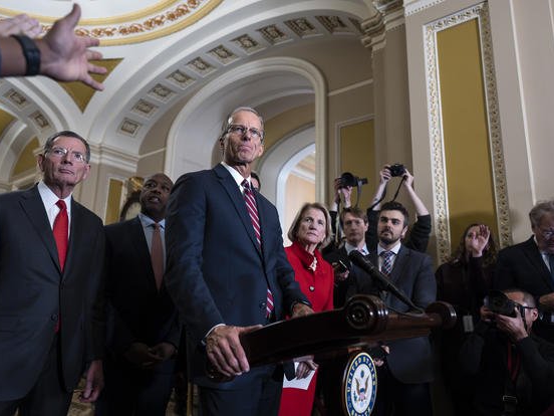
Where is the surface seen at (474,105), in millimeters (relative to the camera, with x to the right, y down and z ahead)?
(1358, -709, 3474)

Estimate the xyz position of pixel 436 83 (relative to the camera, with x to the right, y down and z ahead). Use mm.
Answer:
(1169, -911, 3706)

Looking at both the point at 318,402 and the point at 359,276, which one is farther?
the point at 359,276

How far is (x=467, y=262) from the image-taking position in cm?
281

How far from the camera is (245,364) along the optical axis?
108 cm

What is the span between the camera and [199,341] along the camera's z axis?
1239 mm

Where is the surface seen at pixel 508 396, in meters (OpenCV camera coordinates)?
(0.90, 0.73, 1.95)

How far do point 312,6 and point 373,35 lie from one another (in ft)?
4.58

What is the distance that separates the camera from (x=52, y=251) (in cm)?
168

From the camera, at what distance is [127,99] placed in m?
7.59

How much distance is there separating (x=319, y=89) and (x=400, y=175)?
321 cm

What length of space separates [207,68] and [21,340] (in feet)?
20.6

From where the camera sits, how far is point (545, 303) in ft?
7.31

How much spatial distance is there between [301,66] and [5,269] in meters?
5.46

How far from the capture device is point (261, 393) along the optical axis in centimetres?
137

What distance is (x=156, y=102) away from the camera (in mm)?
7913

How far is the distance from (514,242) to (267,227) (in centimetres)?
202

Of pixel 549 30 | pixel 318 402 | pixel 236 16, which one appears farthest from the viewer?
pixel 236 16

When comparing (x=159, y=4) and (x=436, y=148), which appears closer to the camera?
(x=436, y=148)

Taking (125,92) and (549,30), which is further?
(125,92)

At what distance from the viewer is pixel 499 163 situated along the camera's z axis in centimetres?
326

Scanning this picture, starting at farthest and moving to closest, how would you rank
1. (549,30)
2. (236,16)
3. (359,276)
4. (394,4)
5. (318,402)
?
(236,16) > (394,4) > (549,30) > (359,276) > (318,402)

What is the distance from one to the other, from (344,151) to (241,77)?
2241 millimetres
